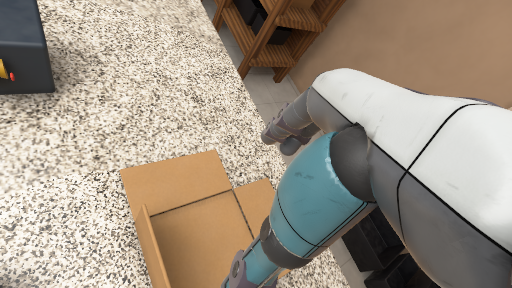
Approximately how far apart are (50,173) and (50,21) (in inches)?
15.72

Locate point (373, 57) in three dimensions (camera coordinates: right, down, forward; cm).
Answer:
(98.8, -72.7, 209.6)

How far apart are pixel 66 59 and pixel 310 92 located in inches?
25.57

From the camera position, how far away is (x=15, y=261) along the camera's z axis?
1.221 feet

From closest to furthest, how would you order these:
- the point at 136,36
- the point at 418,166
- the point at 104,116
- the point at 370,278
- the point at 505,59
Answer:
the point at 418,166 → the point at 104,116 → the point at 136,36 → the point at 505,59 → the point at 370,278

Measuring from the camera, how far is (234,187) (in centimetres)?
61.1

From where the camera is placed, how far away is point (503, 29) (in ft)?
4.867

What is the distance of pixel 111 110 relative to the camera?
0.560 meters

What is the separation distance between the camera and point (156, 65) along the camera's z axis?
68.6 cm

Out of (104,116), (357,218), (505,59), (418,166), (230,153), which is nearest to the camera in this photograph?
(418,166)

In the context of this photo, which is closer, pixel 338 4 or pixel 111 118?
pixel 111 118

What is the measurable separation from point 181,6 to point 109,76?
42.6 cm

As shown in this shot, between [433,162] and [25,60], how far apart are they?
59.5 cm

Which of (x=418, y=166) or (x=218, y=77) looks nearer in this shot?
(x=418, y=166)

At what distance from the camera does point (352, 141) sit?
9.2 centimetres

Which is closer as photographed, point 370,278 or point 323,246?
point 323,246

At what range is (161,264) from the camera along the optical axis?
35.8 cm

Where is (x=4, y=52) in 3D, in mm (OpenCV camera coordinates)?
(-408, -149, 405)

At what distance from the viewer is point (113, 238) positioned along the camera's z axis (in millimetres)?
443

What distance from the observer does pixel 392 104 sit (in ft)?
0.286

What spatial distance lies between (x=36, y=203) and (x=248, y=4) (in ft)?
7.367

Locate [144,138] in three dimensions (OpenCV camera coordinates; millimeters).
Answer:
(-252, -12, 564)

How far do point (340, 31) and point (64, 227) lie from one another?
2.460 metres
